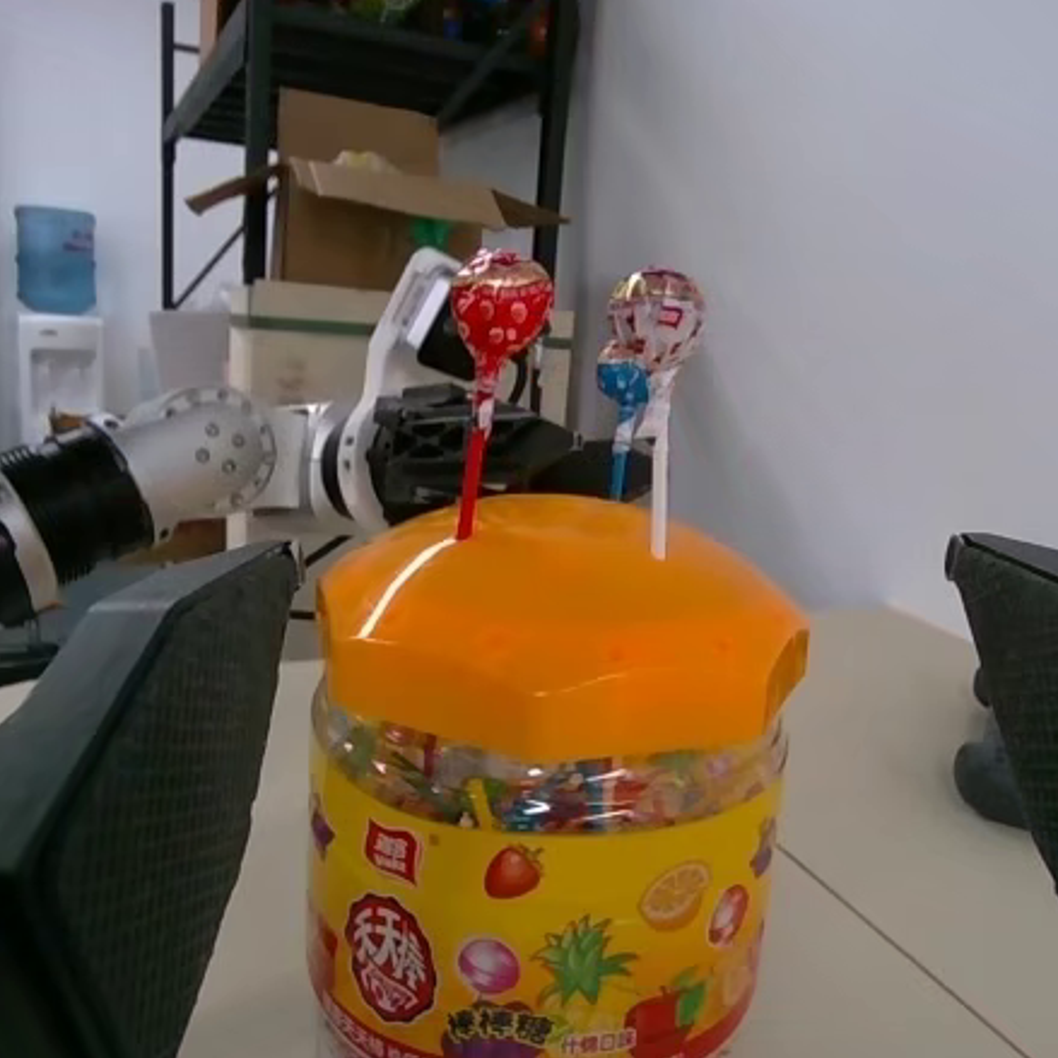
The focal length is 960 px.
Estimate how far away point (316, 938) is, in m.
0.276
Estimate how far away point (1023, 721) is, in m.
0.086
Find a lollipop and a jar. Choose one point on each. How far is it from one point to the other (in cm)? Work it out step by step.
Lollipop: at (504, 292), depth ≈ 27.0 cm
Jar: at (545, 762), depth ≈ 23.7 cm
Offset across the image ≈ 12.5 cm
Depth offset = 27.0 - 23.7 = 3.3 cm
Total distance = √(offset across the image² + depth offset²) = √(12.5² + 3.3²) = 12.9 cm
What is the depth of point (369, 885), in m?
0.254
